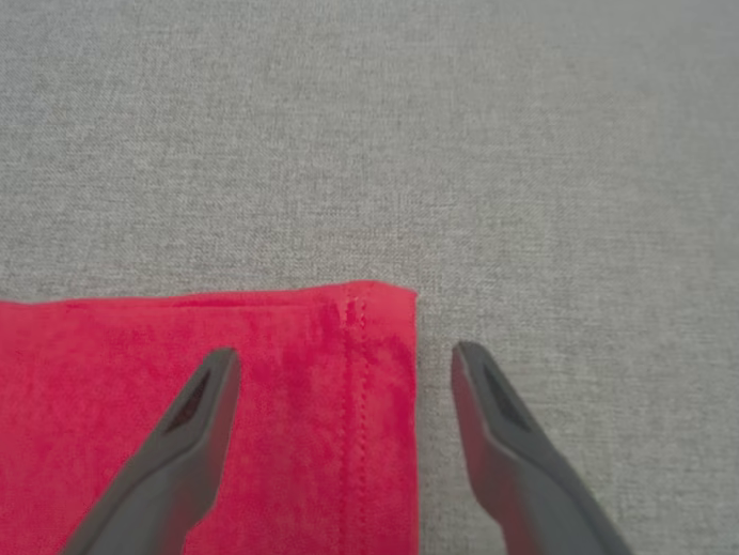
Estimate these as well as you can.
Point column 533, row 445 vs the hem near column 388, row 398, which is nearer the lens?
Point column 533, row 445
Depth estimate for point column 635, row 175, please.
15.6 cm
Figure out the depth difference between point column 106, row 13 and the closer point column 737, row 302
4.0 cm
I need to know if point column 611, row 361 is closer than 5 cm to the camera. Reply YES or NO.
NO
